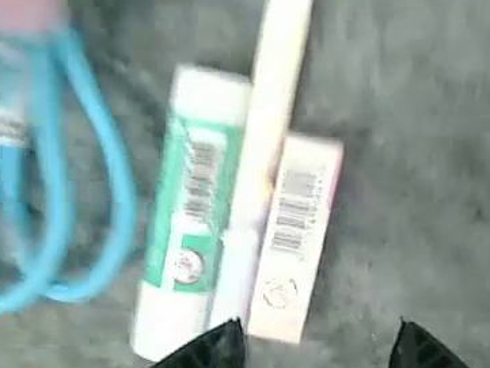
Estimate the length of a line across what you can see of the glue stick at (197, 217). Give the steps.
Real size ≈ 1.9 cm
Opposite edges: (155, 210), (226, 222)
Size in the image = √((226 − 155)² + (222 − 210)²) = 72 px
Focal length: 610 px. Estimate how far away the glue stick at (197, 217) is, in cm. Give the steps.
Distance = focal length × real size / size in the image = 610 × 1.9 / 72 = 16.1 cm
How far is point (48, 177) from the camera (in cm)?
16.7
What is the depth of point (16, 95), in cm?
16.4
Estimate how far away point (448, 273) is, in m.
0.187
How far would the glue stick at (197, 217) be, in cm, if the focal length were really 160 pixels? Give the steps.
Distance = focal length × real size / size in the image = 160 × 1.9 / 72 = 4.2 cm
